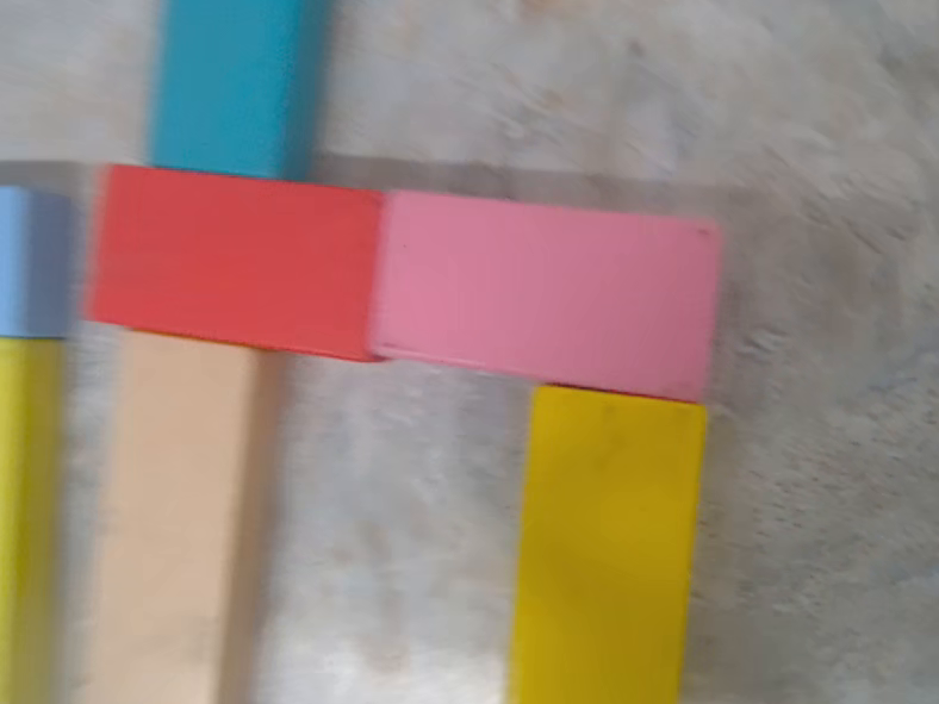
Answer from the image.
How long is the pink block located at (551, 294), as best you can tell?
(A) 8 mm
(B) 60 mm
(C) 16 mm
(D) 31 mm
=> B
